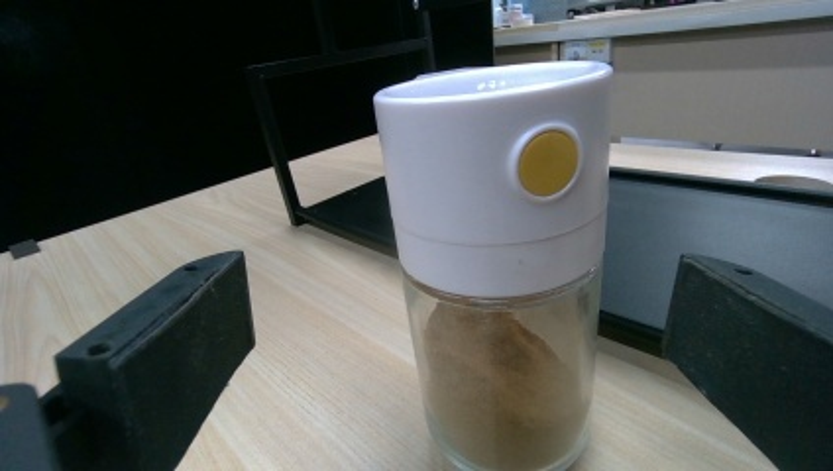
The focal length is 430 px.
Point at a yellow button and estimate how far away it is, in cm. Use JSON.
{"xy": [547, 163], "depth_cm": 9.9}
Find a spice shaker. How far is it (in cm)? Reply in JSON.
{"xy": [496, 134], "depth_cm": 9.6}
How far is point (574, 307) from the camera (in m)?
0.12
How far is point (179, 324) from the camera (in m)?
0.07
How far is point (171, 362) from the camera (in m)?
0.07
